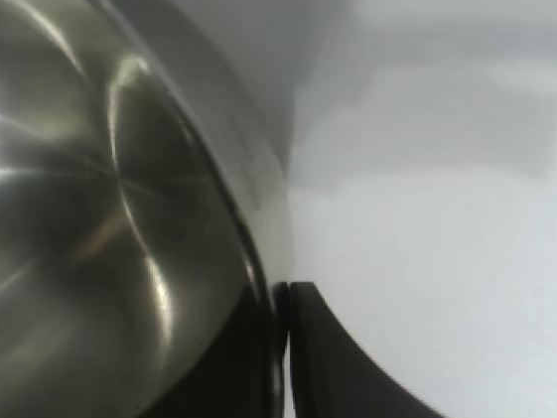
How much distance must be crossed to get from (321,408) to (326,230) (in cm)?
12.0

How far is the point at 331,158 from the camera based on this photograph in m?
0.179

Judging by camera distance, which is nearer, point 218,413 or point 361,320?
point 218,413

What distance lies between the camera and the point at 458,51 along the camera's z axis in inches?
6.15

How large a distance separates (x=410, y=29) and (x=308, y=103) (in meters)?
0.040

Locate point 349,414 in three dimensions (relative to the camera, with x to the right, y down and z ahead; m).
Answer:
(0.009, 0.027, 0.069)

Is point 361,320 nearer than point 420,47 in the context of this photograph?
No

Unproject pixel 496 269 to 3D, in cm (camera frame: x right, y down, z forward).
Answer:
(7.3, 2.0, 17.4)

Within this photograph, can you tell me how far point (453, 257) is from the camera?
0.178m

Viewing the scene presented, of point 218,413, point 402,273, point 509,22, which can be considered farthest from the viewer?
point 402,273

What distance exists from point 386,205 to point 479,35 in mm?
61

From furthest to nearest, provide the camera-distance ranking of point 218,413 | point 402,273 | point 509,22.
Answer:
1. point 402,273
2. point 509,22
3. point 218,413

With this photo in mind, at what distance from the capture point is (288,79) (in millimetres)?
175

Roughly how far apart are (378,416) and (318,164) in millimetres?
121

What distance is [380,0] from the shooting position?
0.518 ft

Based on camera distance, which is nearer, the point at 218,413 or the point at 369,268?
the point at 218,413

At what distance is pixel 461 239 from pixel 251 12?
10.5 centimetres

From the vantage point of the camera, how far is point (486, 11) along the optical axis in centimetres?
15.0

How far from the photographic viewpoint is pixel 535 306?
0.175 meters

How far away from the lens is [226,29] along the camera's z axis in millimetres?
176

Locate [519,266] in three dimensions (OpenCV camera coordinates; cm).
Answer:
(8.0, 1.9, 17.2)

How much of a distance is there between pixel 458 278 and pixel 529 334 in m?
0.030

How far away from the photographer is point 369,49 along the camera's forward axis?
163mm
